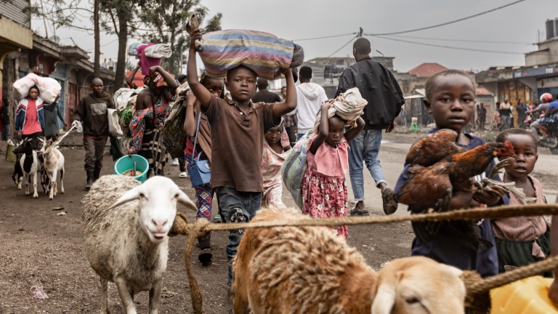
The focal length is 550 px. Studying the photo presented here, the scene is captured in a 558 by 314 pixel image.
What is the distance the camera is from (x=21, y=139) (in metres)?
12.5

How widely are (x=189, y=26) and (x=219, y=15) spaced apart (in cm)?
2721

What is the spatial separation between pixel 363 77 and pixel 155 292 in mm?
5544

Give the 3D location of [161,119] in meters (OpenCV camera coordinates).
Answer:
(-1.90, -0.61, 8.97)

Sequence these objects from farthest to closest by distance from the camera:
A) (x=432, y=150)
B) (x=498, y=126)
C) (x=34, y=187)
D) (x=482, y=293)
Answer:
1. (x=498, y=126)
2. (x=34, y=187)
3. (x=432, y=150)
4. (x=482, y=293)

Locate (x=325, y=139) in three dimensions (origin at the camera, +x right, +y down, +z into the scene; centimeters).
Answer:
(49, -19, 579)

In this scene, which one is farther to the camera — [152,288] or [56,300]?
[56,300]

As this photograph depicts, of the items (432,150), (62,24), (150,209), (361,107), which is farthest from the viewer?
(62,24)

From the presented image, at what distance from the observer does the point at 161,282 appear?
14.1 feet

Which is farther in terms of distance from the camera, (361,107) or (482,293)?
(361,107)

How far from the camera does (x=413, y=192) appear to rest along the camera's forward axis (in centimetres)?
279

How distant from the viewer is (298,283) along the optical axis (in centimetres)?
281

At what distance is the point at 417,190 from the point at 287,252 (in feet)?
2.54

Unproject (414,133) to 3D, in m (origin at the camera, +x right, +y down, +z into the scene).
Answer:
(9.01, -1.57, 36.81)

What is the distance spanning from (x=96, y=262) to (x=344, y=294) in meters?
2.71

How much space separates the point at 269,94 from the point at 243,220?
3.76 metres

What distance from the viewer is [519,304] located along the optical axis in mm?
2871

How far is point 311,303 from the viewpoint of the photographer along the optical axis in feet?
8.77

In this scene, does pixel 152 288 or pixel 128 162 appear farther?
pixel 128 162

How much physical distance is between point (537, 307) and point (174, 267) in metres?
4.33

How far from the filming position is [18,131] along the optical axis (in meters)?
12.3

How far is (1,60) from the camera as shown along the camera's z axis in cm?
1908

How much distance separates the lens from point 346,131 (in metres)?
6.40
